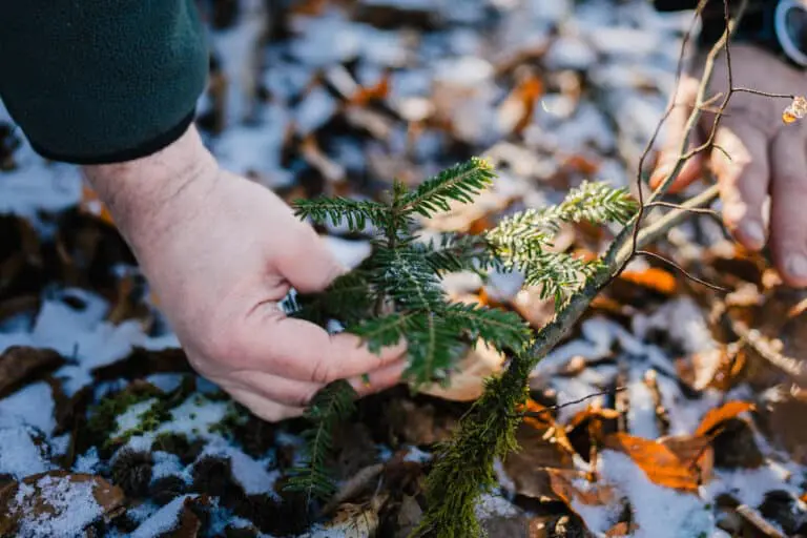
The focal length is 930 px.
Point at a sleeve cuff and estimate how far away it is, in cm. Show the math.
Pixel: (123, 153)
Opposite edges: (39, 153), (192, 122)
Apparent size = sqrt((192 - 39)**2 + (153 - 122)**2) = 156 px
True size ~ 9.3 cm
Distance = focal length * true size / apparent size = 930 * 9.3 / 156 = 55.4 cm
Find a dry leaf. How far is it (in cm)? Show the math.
Pixel: (657, 461)
Opposite edges: (608, 435), (700, 484)
Apparent size = sqrt((700 - 608)**2 + (484 - 435)**2) = 104 px
True size ~ 6.2 cm
Distance = focal length * true size / apparent size = 930 * 6.2 / 104 = 55.4 cm
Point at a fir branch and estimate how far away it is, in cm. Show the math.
Pixel: (321, 441)
Opposite edges: (306, 501), (339, 380)
Apparent size = sqrt((339 - 306)**2 + (501 - 380)**2) = 125 px
True size ~ 7.1 cm
Distance = focal length * true size / apparent size = 930 * 7.1 / 125 = 52.8 cm
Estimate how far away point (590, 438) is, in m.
0.57
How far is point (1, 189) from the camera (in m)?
0.74
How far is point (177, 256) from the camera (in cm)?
55.2
